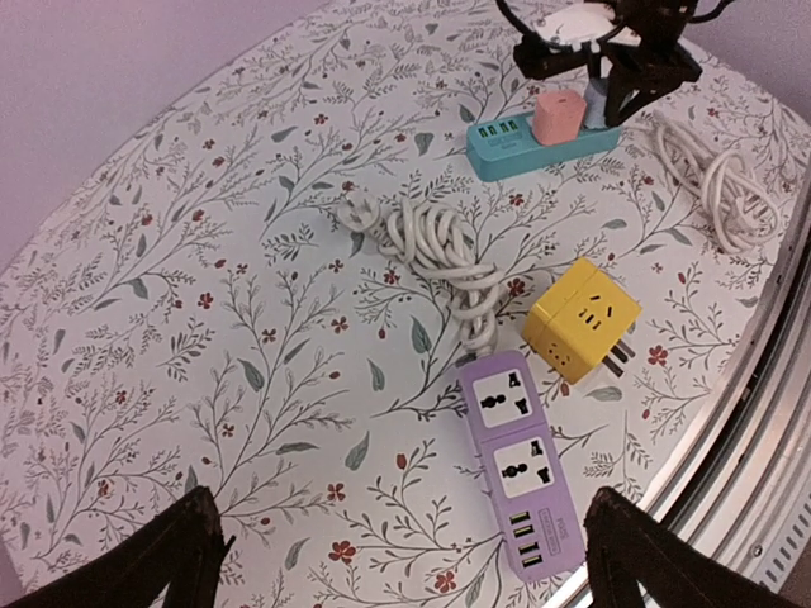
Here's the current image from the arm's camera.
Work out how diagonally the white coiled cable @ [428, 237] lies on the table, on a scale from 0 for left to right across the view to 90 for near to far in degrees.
About 48 degrees.
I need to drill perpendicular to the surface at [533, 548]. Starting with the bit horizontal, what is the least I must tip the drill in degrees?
About 90 degrees.
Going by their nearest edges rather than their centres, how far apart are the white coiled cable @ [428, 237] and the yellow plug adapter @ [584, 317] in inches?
About 0.8 in.
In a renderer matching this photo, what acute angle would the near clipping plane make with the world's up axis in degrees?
About 66 degrees.
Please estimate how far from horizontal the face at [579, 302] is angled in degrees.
About 1 degree.
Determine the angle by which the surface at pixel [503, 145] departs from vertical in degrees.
About 85 degrees.
